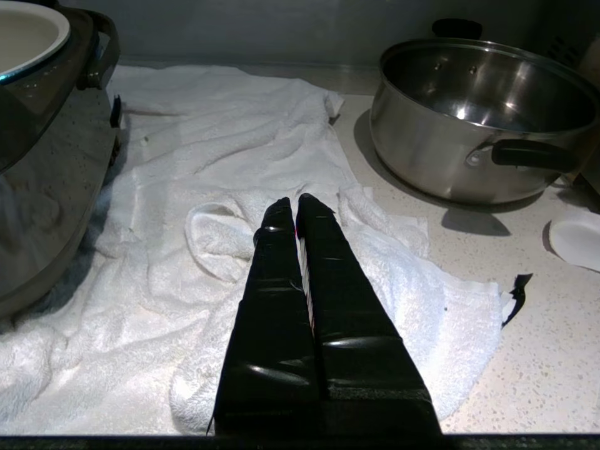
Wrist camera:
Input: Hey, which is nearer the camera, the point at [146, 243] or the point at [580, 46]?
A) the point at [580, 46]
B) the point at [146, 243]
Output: B
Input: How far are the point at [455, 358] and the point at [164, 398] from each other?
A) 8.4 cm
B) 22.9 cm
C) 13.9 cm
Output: B
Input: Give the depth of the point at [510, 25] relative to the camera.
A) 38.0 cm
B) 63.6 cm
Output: B
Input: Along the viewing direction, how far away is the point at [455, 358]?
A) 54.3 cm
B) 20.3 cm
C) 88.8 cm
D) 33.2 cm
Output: D
